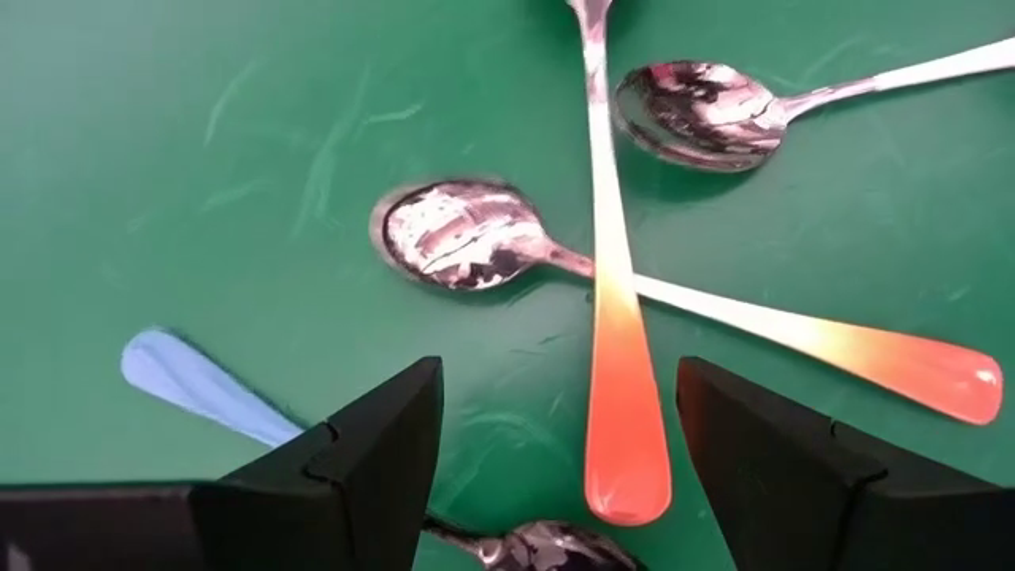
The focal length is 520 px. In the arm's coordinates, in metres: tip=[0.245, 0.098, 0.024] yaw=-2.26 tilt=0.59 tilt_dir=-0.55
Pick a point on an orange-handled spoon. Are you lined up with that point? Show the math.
Orange-handled spoon: pixel (628, 492)
Going straight down, the gripper lands at: (561, 385)
Gap right in the picture ≈ 0.015 m
Gap up in the picture ≈ -0.025 m
Picture right, in the arm's axes = (cos(yaw), sin(yaw)) = (cos(-2.26), sin(-2.26)) = (-0.636, -0.772)
Picture up, in the arm's axes = (-sin(yaw), cos(yaw)) = (0.772, -0.636)
Move = gap right × picture right + gap up × picture up = 0.015 × (-0.636, -0.772) + (-0.025) × (0.772, -0.636) = (-0.029, 0.004) m
Goal = tip + move = (0.245, 0.098) + (-0.029, 0.004) = (0.216, 0.102) m
Distance to move = √((-0.029)² + 0.004²) = 0.029 m
Lined up (within 0.02 m)? 0.029 ≥ 0.02, so no
